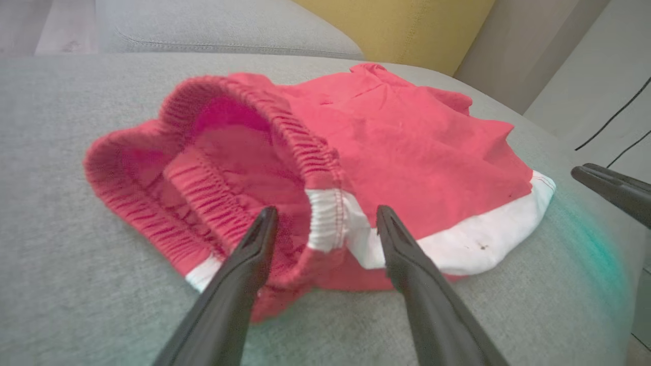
From the camera, how far is the surface at (491, 86) (millimeters)? Just the number.
Answer:
728
What's the camera depth reading for the surface at (508, 346) (millimeters)? Just the number.
Answer:
126
What's the depth to the surface at (105, 211) (millimeters)? Just the number.
Answer:
109
What is the distance between the camera and the surface at (220, 91) (millimeters)? Just the number.
Answer:
97
From this vantage point, how far off is the surface at (293, 46) (millimeters)? Just the number.
Answer:
512
